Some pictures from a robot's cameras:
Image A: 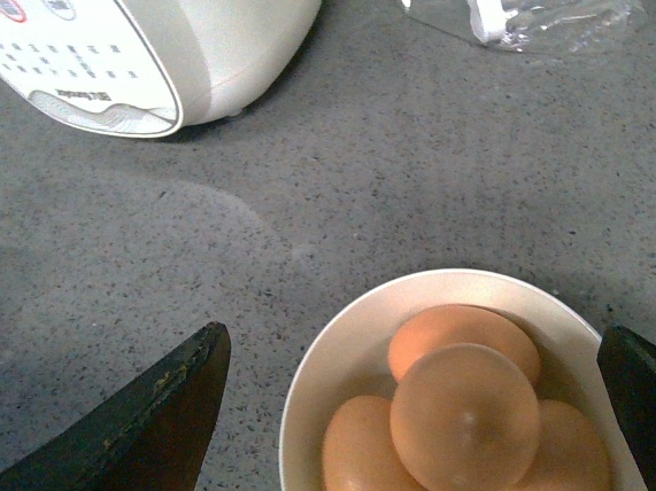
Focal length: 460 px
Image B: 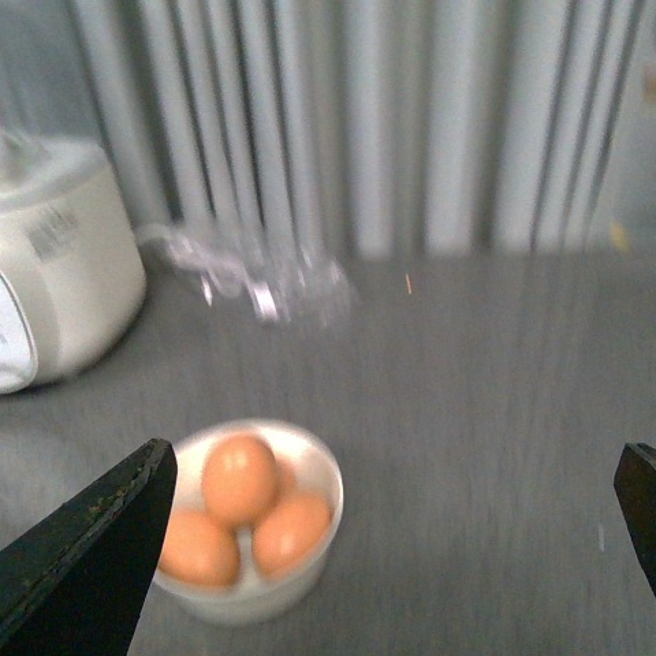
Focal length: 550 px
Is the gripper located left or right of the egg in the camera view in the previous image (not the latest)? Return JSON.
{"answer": "left"}
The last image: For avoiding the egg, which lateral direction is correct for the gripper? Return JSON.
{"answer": "right"}
